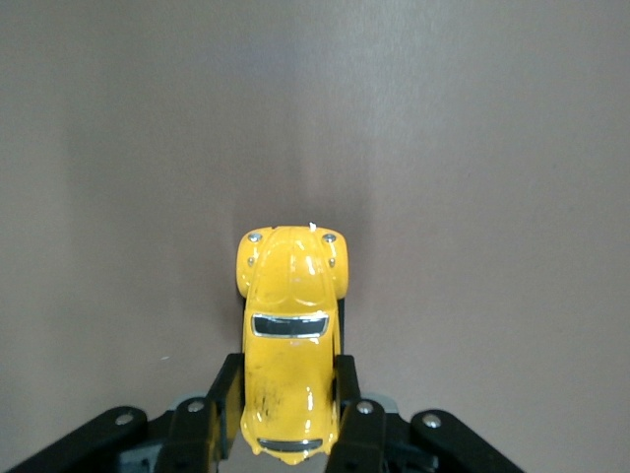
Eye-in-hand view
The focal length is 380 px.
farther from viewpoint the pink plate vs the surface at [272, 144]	No pink plate in view.
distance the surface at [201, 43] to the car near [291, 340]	14.0 cm.
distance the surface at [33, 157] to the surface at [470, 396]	24.0 cm.
